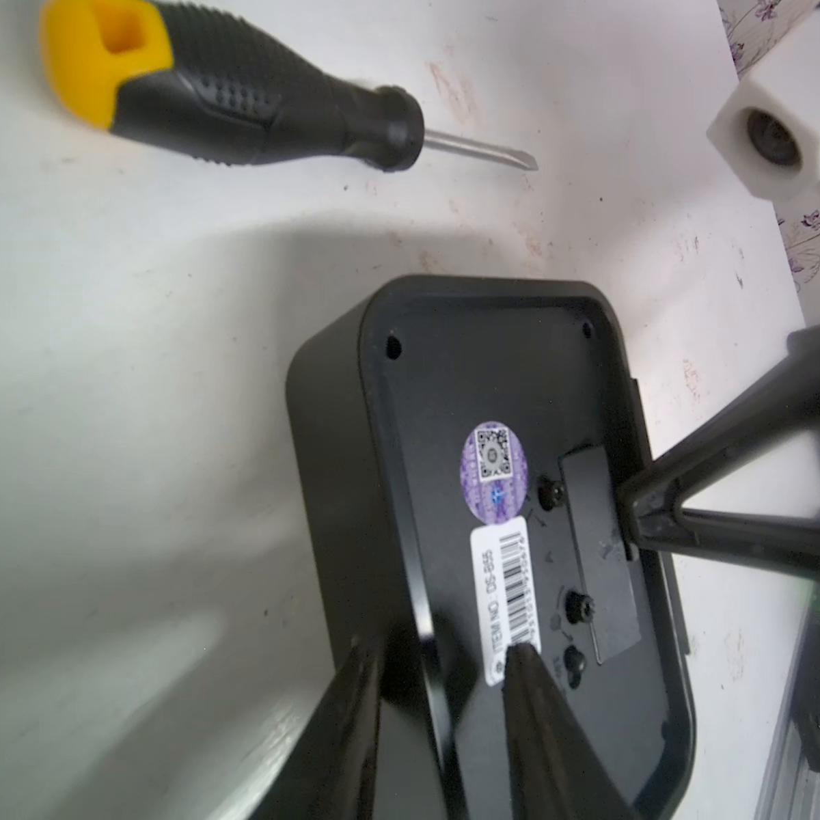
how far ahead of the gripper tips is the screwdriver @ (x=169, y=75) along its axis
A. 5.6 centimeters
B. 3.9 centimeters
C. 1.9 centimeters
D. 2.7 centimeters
B
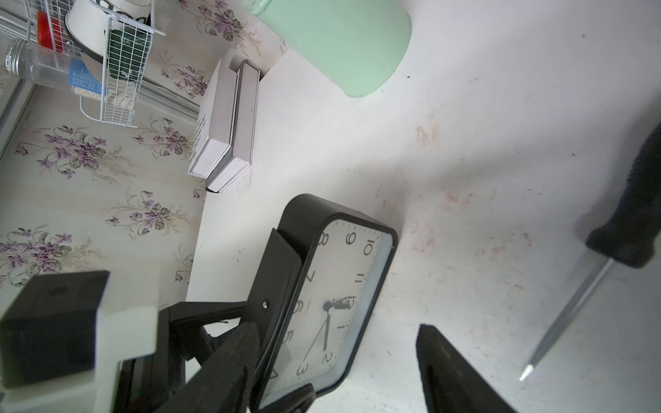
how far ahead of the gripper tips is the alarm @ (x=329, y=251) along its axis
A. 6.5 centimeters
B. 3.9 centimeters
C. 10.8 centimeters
A
